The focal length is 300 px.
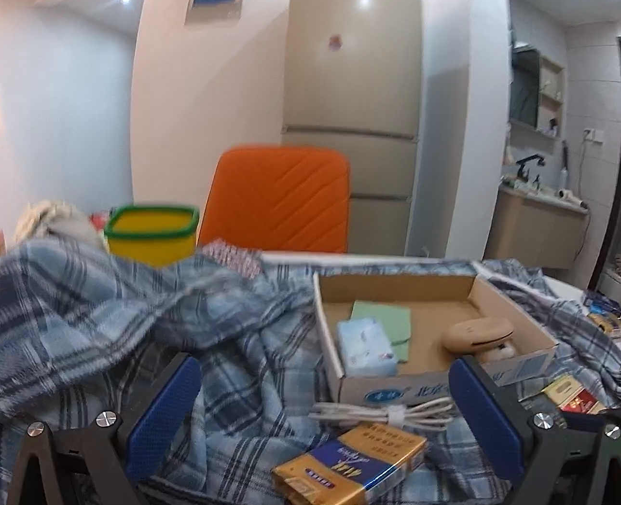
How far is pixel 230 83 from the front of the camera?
53.72 inches

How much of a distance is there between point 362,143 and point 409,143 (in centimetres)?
18.9

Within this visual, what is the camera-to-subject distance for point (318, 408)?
19.1cm

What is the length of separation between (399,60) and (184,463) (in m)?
1.24

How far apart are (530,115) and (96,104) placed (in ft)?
12.34

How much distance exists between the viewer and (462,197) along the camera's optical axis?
1.21 m

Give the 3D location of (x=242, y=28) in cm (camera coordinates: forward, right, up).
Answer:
(123.9, -37.9, 121.6)

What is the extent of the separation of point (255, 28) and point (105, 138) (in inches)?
88.16

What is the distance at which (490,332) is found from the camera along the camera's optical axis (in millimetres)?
242

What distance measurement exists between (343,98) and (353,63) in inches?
5.76

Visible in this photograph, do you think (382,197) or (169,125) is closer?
(382,197)

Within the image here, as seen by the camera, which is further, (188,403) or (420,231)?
(420,231)

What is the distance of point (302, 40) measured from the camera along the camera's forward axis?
34.76 inches

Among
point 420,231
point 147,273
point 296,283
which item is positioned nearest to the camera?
point 147,273

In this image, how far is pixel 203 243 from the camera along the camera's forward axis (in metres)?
0.74

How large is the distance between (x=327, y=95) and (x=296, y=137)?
19.5 centimetres

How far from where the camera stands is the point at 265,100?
4.645 feet

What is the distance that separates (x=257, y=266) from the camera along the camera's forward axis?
1.463 ft

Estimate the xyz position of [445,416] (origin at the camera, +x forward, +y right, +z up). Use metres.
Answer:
(0.194, 0.109, -0.131)

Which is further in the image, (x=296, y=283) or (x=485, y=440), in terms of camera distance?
(x=296, y=283)

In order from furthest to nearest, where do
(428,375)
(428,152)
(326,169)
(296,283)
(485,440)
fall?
(428,152) → (326,169) → (296,283) → (428,375) → (485,440)

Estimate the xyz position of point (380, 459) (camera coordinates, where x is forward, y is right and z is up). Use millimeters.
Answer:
(141, 41, -122)

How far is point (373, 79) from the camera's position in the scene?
3.121 feet
